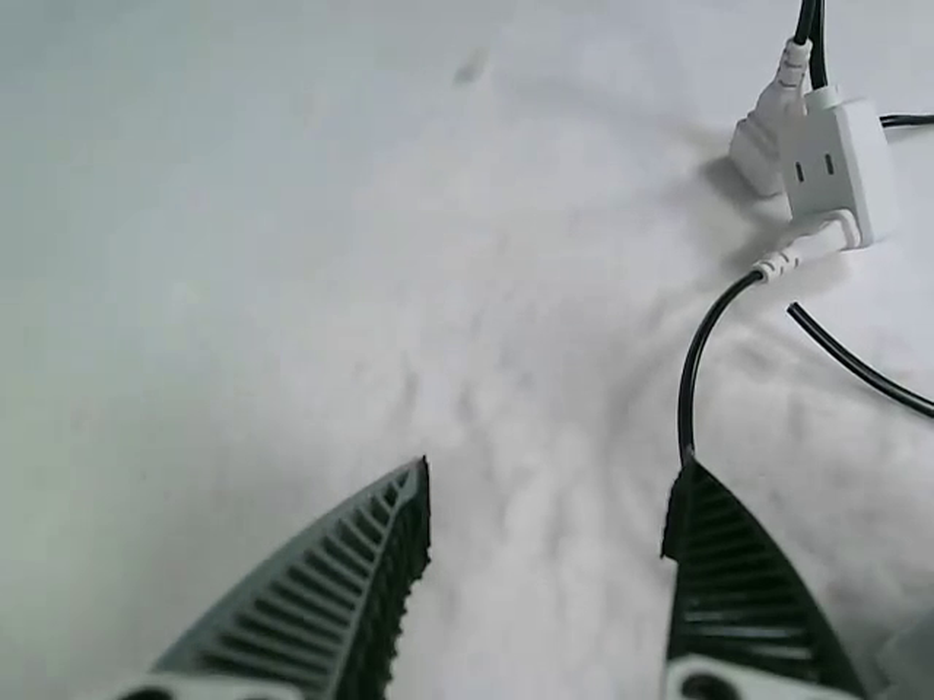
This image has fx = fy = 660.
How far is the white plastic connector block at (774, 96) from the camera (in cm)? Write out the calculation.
Real span ≈ 5.4 cm
Endpoints: (751, 184), (789, 40)
Span in the image = √((789 − 751)² + (184 − 40)²) = 149 px
Depth = focal length × real span / span in the image = 660 × 5.4 / 149 = 23.9 cm
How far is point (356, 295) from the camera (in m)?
0.264
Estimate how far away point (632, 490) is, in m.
0.209
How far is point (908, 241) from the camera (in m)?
0.250
